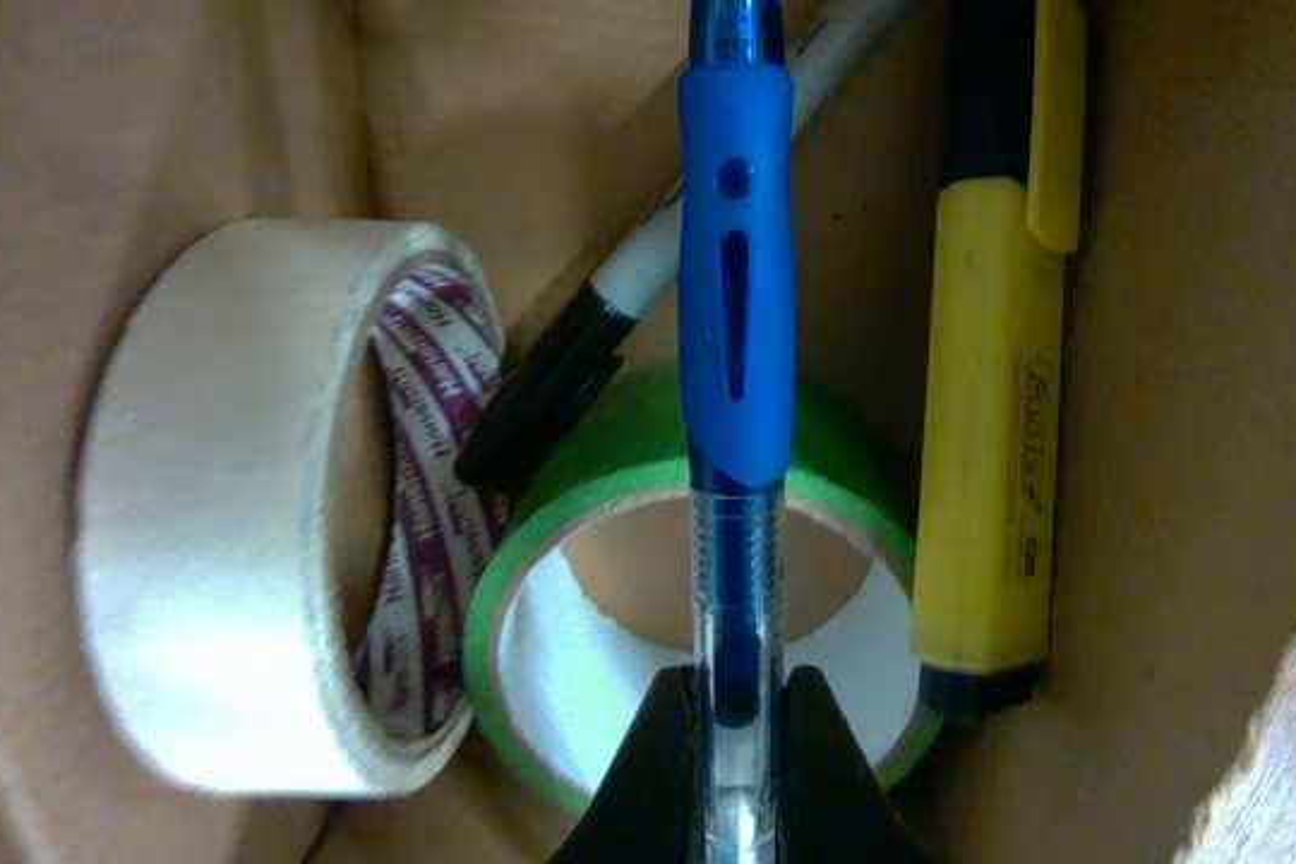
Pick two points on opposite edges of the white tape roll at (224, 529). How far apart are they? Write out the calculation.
Physical size: about 8.4 cm
Opposite edges: (284, 797), (298, 221)
Size in the image = sqrt((298 - 284)^2 + (797 - 221)^2) = 576 px
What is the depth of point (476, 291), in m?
0.149
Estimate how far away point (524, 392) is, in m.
0.161
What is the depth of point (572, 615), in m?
0.182
